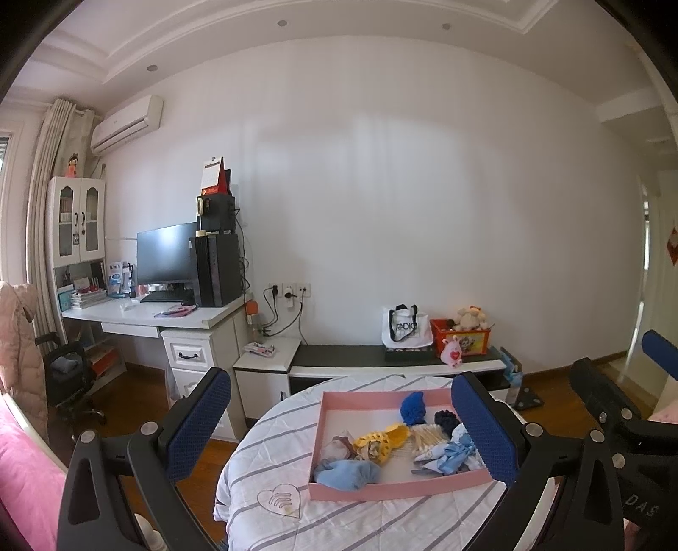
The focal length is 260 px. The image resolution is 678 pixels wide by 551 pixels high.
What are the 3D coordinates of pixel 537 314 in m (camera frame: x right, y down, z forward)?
(1.499, 0.136, 1.631)

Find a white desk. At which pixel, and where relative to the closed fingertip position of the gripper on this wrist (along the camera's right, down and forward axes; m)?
(147,321), offset (-1.071, 0.102, 1.041)

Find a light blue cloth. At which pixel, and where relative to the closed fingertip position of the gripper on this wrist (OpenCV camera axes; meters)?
(348,473), offset (0.009, 0.212, 0.183)

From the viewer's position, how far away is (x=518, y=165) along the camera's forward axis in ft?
4.615

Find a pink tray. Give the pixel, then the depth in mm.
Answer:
(369, 492), 315 mm

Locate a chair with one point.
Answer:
(64, 382)

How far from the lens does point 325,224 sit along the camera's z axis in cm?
158.0

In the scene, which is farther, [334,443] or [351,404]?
[351,404]

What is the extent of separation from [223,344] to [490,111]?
2321 millimetres

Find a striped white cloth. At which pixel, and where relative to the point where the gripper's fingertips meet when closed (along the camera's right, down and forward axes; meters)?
(276, 466), offset (-0.117, 0.266, 0.261)

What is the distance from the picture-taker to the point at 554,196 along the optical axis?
1.419 m

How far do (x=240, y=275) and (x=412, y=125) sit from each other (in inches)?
58.43

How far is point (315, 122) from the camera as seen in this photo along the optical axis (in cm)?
144.1

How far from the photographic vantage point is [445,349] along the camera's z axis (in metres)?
1.432

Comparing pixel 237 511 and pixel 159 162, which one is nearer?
pixel 237 511

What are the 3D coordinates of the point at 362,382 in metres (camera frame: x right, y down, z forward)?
(0.054, 0.226, 0.682)

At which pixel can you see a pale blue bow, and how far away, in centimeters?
(451, 452), 32.2 centimeters

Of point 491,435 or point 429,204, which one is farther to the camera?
point 429,204

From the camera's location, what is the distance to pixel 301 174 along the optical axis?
1.522 m

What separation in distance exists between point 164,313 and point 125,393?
113.1cm

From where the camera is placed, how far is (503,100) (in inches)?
51.03

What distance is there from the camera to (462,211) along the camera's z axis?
1.516 meters

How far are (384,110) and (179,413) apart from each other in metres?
1.850
